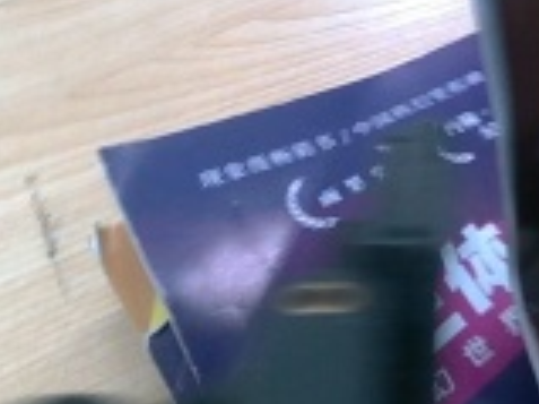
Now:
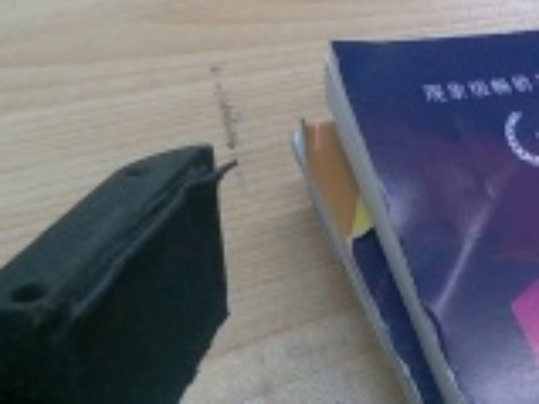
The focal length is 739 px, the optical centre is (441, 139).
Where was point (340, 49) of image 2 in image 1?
[110, 154]
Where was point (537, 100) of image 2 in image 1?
[318, 163]
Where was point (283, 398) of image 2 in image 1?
out of view
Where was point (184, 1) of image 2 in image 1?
out of view
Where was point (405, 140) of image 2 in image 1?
[182, 232]
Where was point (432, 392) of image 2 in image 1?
out of view
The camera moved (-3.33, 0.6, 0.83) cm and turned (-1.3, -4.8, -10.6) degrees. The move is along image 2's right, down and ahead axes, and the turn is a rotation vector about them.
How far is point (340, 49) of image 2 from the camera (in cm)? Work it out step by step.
Same point in image 1: (110, 154)
Lens distortion: small
Without the rotation = (110, 154) rotated by (1.3, 4.8, 10.6) degrees = (186, 84)
Disparity in x = 186 - 340 = -154 px
Pixels from centre = 186 - 441 = -255 px
Depth = (focal length * move right - pixels from centre * move ahead) / disparity = (739 * (-3.33) - (-255) * 0.83) / (-154) = (-2460.87 - (-211.65)) / (-154) = -2249.22 / (-154) = 14.6 cm
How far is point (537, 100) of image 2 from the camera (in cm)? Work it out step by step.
Same point in image 1: (318, 163)
Lens distortion: small
Without the rotation = (318, 163) rotated by (1.3, 4.8, 10.6) degrees = (380, 129)
Disparity in x = 380 - 537 = -157 px
Pixels from centre = 380 - 441 = -61 px
Depth = (focal length * move right - pixels from centre * move ahead) / disparity = (739 * (-3.33) - (-61) * 0.83) / (-157) = (-2460.87 - (-50.63)) / (-157) = -2410.24 / (-157) = 15.4 cm
